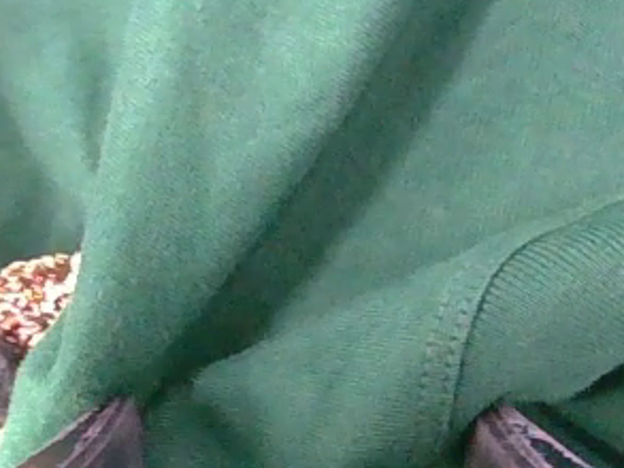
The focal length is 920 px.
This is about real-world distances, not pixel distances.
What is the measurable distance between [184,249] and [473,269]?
0.160 feet

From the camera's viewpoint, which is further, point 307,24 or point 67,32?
point 67,32

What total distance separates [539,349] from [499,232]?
0.025m

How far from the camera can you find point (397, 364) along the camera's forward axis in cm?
15.2

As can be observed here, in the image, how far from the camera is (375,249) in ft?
0.550

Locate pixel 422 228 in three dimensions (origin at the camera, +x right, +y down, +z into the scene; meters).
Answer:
(0.020, -0.001, 0.166)

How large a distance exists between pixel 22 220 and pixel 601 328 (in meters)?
0.108

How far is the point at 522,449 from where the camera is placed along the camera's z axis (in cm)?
11.5

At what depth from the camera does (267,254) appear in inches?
6.56

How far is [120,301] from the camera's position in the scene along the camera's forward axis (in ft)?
0.491

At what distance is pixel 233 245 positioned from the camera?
0.157 meters

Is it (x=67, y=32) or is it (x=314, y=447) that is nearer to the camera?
(x=314, y=447)

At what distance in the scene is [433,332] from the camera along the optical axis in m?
0.151

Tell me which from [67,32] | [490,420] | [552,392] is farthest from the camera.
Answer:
[67,32]

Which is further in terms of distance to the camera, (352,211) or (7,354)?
(352,211)

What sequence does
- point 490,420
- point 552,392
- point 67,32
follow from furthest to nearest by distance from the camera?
point 67,32 > point 552,392 > point 490,420

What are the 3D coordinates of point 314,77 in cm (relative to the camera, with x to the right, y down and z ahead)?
(0.0, -2.6, 15.6)

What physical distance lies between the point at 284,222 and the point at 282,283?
11 mm

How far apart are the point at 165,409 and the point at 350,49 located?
0.229 ft

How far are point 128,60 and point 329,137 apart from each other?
3.5 cm

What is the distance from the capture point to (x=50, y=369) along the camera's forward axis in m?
0.150

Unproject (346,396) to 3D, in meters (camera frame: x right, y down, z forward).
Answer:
(0.006, 0.028, 0.155)

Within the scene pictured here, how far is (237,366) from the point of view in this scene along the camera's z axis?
0.164m
